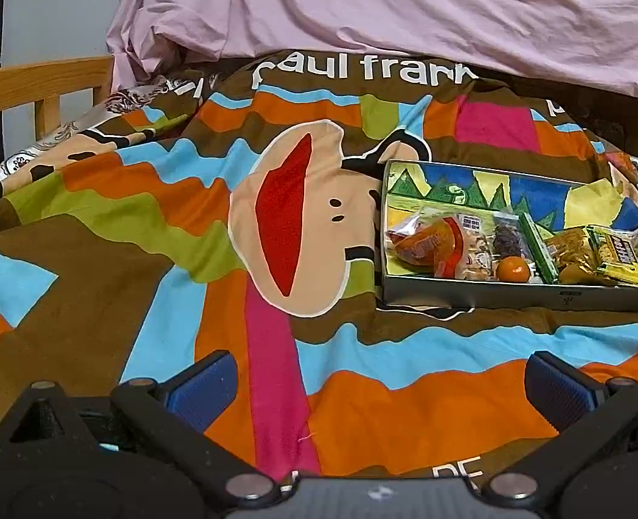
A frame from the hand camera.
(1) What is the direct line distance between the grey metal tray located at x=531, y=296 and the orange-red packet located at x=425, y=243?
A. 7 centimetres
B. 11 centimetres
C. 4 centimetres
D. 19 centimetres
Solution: B.
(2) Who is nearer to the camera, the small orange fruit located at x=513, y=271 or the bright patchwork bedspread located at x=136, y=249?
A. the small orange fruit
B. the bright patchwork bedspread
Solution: B.
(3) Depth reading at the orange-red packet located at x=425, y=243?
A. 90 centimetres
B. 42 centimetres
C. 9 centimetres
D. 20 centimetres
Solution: B.
